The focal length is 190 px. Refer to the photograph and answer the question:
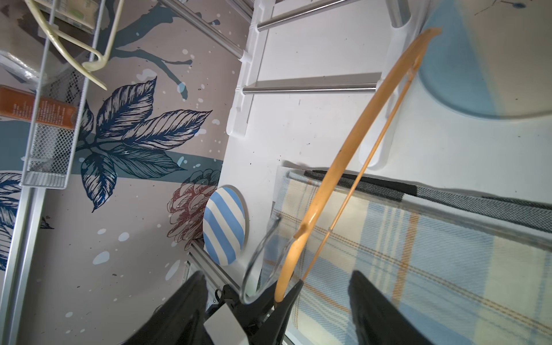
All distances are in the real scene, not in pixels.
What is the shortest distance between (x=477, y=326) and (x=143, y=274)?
2.373 feet

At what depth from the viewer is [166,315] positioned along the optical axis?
0.067 meters

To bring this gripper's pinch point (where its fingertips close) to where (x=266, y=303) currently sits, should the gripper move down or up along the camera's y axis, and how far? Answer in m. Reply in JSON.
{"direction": "down", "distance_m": 0.080}

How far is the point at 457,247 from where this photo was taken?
0.811 ft

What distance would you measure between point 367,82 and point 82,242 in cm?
68.7

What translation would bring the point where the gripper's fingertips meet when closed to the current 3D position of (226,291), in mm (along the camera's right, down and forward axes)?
(-131, 244, 411)

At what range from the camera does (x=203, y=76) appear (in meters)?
0.551

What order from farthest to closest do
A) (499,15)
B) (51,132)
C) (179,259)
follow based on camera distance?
(179,259) > (51,132) > (499,15)

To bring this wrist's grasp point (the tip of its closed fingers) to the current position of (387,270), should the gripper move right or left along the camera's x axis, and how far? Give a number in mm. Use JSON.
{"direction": "right", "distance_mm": 167}

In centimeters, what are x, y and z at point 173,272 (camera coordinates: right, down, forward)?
(-33.8, 31.0, 63.4)

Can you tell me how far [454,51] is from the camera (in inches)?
10.41

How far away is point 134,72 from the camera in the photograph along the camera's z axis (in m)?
0.439

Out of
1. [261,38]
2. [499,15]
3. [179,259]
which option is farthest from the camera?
[179,259]

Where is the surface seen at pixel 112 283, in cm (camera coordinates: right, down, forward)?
(-43.6, 28.1, 51.3)

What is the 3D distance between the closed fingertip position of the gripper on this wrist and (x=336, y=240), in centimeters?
27.9

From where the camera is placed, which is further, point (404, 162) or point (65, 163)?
point (65, 163)

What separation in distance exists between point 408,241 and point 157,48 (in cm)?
62.4

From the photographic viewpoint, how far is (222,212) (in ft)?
1.829

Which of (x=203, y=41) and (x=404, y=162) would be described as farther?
(x=203, y=41)

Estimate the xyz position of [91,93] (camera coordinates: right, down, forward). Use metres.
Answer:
(-0.382, -0.149, 0.398)

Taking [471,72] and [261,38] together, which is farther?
[261,38]

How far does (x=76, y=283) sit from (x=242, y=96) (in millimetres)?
579

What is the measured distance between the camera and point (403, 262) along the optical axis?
281 millimetres

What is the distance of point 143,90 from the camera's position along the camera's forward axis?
0.460 m

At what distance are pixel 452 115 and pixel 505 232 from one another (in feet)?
0.482

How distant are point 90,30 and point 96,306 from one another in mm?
592

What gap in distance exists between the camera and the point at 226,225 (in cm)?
54.0
